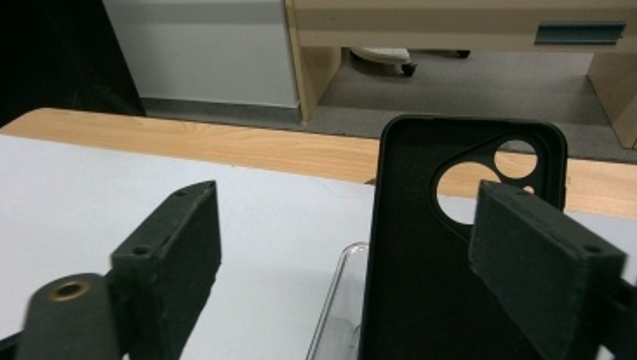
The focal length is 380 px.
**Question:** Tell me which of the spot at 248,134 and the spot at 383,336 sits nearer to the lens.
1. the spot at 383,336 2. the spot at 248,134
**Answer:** 1

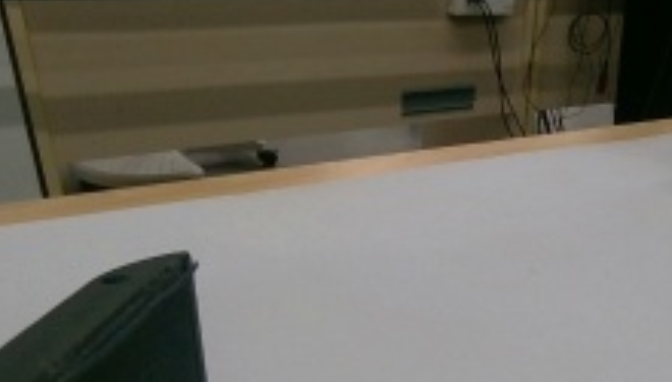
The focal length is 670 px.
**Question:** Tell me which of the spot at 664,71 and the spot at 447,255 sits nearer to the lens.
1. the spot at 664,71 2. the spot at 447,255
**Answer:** 2

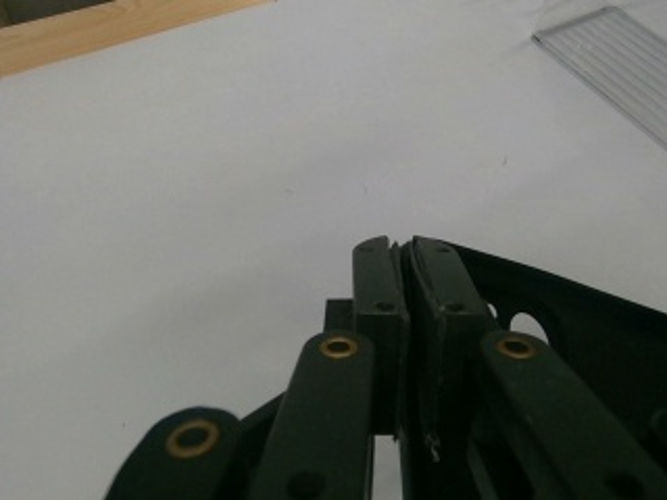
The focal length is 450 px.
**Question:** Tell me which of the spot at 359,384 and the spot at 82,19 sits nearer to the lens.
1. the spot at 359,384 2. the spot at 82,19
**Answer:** 1

